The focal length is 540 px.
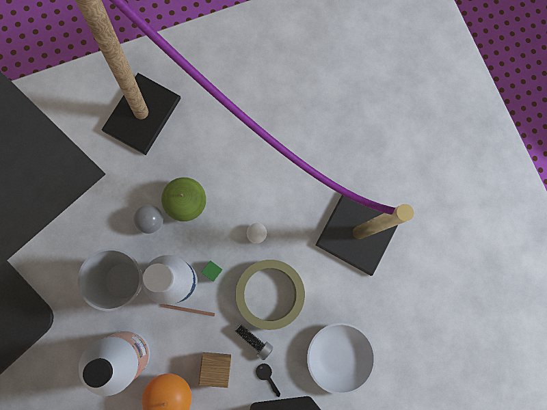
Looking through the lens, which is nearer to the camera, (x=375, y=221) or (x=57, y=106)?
(x=375, y=221)

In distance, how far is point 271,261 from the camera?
2.563 ft

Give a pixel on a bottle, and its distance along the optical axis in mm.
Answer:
[169,280], 562 mm

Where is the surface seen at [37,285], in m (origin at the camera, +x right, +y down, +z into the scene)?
(-0.340, 0.117, 0.770)

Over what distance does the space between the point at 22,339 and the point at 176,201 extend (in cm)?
28.8

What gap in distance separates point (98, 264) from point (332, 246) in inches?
13.18

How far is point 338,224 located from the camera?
0.81m

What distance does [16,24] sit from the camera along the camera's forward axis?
164.5 centimetres

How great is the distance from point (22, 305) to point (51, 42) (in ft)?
3.76

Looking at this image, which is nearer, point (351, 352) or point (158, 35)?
point (158, 35)

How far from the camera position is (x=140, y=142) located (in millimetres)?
801

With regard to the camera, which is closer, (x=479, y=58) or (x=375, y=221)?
(x=375, y=221)

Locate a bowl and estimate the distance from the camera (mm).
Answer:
(341,359), 788 mm

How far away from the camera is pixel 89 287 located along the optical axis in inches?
27.91

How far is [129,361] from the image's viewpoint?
0.64 meters

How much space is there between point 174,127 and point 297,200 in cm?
22.0

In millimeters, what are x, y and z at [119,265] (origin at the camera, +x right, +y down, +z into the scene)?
(-224, 88, 781)

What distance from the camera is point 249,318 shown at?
765 millimetres

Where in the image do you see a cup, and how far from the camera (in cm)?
(109, 279), 77.6 cm

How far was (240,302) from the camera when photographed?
2.520ft
